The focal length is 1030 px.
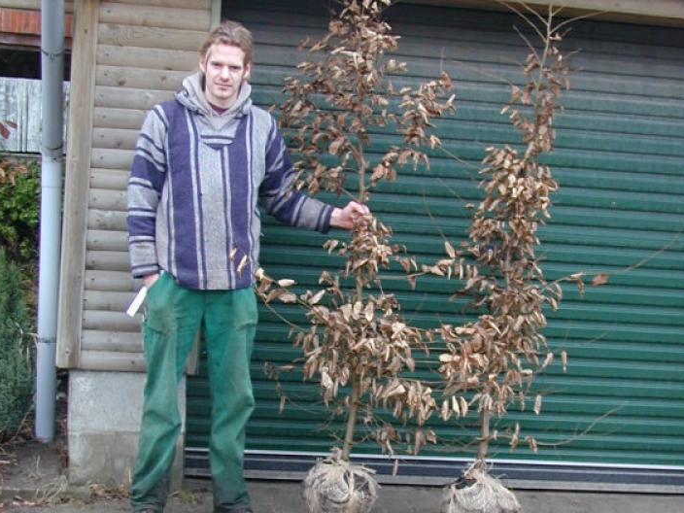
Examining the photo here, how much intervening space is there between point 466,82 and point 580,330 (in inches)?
61.0

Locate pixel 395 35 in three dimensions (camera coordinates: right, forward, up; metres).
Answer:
(0.29, 5.57, 1.19)

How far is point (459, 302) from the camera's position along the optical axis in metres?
5.75

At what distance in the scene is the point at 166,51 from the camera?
5240mm

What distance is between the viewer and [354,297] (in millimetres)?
5050

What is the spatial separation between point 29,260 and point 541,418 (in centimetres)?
381

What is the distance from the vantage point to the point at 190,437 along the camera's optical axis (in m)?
5.65

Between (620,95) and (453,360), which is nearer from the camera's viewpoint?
(453,360)

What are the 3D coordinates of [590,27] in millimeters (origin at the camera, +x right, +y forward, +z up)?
(1381, 5749, 1273)

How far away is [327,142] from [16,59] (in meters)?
3.81

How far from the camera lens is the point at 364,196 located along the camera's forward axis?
4930mm

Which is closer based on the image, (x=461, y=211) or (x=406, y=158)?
(x=406, y=158)

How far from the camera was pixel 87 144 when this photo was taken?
5184mm

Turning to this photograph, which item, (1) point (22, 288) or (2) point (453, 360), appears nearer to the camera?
(2) point (453, 360)

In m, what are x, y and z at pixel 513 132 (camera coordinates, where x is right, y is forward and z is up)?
(0.96, 5.77, 0.69)

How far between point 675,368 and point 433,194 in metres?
1.75

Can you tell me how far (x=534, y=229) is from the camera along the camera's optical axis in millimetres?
4960

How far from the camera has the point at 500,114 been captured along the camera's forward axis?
226 inches

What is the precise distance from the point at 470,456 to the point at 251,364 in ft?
4.47

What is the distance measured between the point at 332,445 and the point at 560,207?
1.85m

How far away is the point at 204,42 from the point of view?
4.94m
